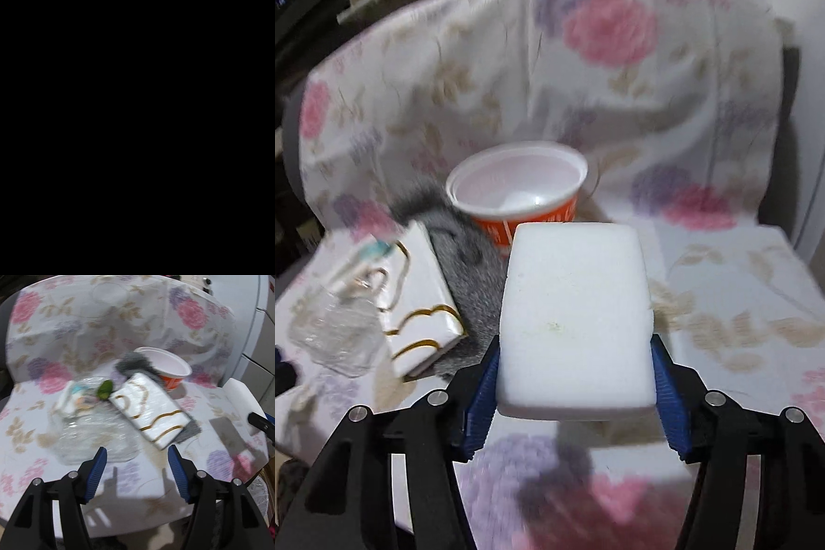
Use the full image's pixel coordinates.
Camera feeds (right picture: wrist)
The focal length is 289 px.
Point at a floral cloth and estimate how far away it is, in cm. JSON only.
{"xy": [735, 278], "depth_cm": 23.5}
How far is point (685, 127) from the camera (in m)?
0.281
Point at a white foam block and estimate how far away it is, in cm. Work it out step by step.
Position in the image: (575, 320)
Endpoints: (500, 324), (653, 334)
Span in the image = √((653 - 500)² + (334 - 324)²) = 153 px
Actual span ≈ 6.2 cm
Depth = focal length × actual span / span in the image = 289 × 6.2 / 153 = 11.7 cm
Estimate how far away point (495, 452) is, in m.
0.146
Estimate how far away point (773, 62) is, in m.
0.204
